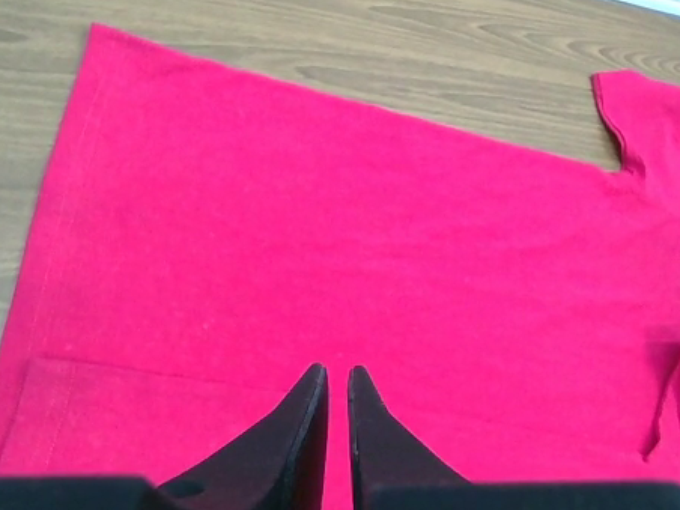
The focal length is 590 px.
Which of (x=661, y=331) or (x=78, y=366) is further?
(x=661, y=331)

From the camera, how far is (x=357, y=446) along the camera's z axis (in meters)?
0.089

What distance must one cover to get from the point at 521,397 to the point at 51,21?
39.5cm

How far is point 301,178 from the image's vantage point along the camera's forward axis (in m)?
0.405

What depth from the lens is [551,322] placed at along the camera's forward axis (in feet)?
1.393

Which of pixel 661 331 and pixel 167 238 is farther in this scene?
pixel 661 331

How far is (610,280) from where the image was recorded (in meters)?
0.456

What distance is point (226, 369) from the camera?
0.345 metres

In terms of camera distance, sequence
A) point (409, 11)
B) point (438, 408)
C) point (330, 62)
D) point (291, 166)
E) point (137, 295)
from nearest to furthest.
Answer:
1. point (137, 295)
2. point (438, 408)
3. point (291, 166)
4. point (330, 62)
5. point (409, 11)

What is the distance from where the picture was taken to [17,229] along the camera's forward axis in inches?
13.41

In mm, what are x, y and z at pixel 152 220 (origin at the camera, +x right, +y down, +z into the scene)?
(-113, -20, 362)

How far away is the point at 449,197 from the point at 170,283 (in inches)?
8.17

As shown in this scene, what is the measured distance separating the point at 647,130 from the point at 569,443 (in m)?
0.300

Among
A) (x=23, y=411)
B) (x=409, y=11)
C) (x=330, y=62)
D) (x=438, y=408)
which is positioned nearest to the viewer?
(x=23, y=411)

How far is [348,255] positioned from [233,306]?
3.31 inches

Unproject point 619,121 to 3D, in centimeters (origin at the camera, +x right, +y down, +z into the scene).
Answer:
(24.6, -11.8, 51.9)

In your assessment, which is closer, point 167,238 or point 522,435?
point 167,238

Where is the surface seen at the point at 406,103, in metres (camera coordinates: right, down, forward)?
(0.051, -0.115, 0.457)

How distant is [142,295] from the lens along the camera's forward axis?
1.129ft

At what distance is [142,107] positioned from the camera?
0.388 m

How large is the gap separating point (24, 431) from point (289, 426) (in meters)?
0.264

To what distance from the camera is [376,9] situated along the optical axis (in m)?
0.481

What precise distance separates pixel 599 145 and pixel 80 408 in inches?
17.58
